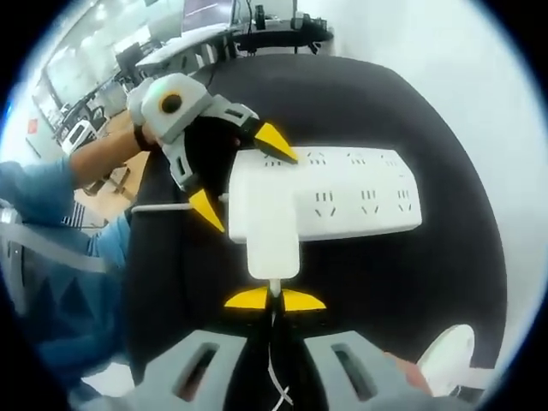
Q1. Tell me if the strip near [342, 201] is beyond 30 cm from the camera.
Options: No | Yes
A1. No

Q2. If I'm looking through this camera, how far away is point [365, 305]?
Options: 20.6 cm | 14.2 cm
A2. 14.2 cm

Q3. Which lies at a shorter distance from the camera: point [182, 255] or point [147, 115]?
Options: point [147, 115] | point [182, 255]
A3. point [147, 115]

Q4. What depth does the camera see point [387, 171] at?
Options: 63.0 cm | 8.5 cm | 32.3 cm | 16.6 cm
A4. 16.6 cm

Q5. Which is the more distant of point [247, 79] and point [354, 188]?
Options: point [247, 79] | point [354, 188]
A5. point [247, 79]

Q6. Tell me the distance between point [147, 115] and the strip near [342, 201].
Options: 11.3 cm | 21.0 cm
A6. 21.0 cm

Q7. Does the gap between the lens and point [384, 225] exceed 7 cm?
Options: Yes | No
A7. Yes

